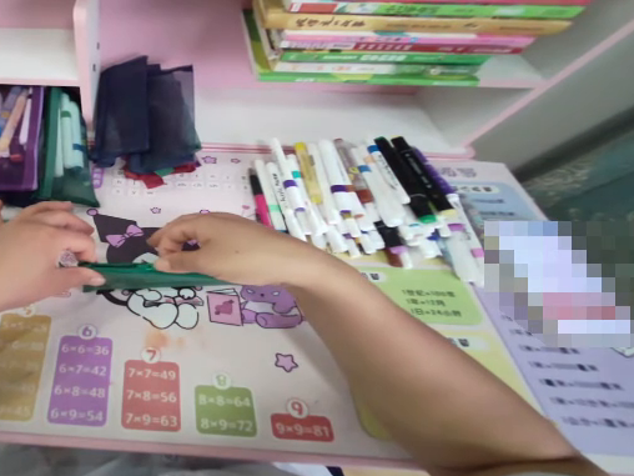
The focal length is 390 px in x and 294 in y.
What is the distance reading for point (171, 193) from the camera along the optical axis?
0.44 m

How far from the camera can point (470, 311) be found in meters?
0.51

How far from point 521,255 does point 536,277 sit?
3.0 centimetres

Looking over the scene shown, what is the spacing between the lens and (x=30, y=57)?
350 mm

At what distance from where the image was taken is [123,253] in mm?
373

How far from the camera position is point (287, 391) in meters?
0.37

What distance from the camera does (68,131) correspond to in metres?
0.37

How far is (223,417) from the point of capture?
13.26 inches

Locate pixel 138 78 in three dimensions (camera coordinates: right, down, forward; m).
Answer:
(-0.196, -0.268, 0.437)

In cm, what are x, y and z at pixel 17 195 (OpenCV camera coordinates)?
(-27.2, -5.1, 30.6)

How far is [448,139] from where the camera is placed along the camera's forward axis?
0.67 m

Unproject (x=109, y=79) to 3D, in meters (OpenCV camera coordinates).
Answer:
(-0.253, -0.292, 0.462)

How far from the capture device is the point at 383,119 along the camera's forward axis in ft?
2.17

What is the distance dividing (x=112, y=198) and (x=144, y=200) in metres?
0.04
